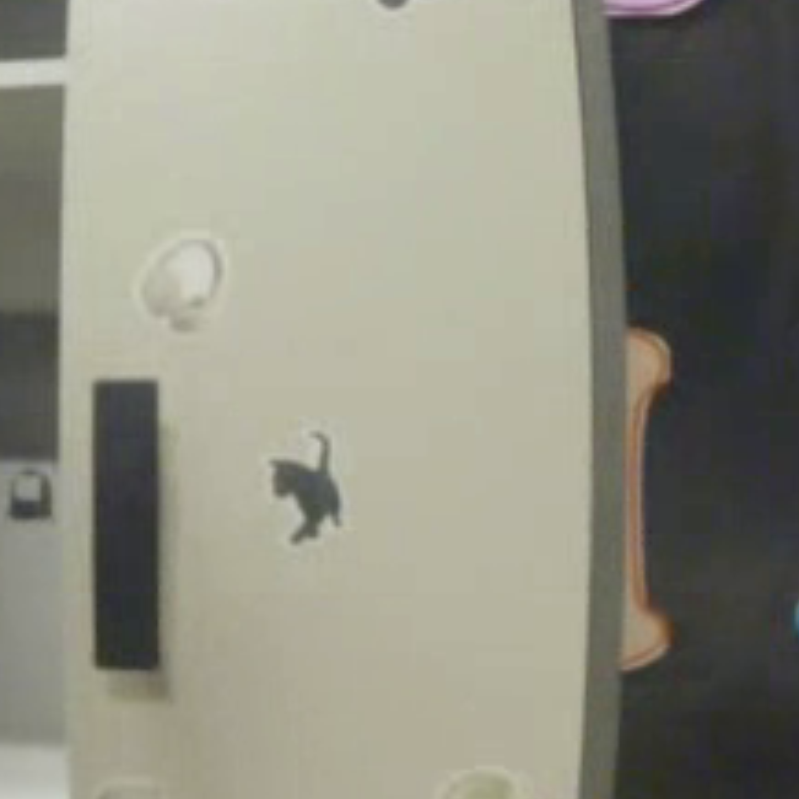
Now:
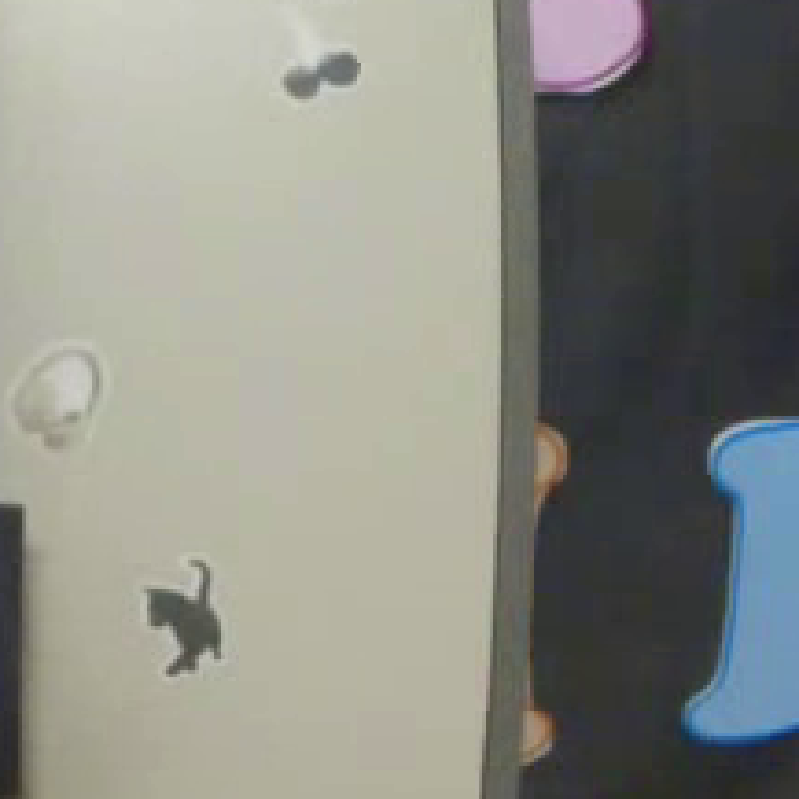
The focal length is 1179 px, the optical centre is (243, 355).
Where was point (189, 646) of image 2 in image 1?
[312, 514]
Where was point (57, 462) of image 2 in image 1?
[184, 344]
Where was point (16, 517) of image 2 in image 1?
[151, 392]
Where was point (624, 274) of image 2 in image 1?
[717, 191]
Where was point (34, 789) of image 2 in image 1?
[171, 665]
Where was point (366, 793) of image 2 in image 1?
[477, 662]
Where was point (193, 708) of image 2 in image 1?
[314, 582]
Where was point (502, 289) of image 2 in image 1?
[581, 185]
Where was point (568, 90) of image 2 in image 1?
[649, 14]
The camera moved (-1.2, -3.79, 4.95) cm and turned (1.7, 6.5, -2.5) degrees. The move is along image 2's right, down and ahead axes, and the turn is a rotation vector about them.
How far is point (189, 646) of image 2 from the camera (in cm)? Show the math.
Same point in image 1: (312, 514)
Lens distortion: too large to triangulate
Depth by eye ≈ 50.9 cm
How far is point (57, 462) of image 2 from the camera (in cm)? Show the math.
Same point in image 1: (184, 344)
Lens distortion: too large to triangulate
Depth by eye ≈ 51.0 cm
